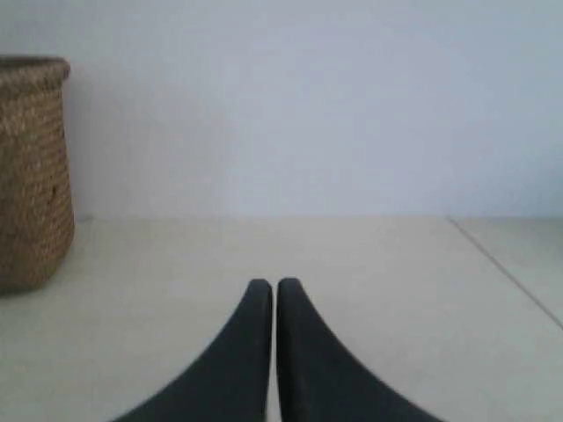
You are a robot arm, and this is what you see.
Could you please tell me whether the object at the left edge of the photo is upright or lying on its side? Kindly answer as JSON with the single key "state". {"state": "upright"}
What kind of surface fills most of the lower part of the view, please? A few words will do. A flat, plain, light beige surface
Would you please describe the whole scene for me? A brown woven basket stands at the left edge of a mostly empty, light beige surface, partly cut off by the frame. Behind it is a plain pale wall, and the dark fingers of the gripper reach in from the bottom of the view.
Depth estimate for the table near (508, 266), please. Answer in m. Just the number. 0.591
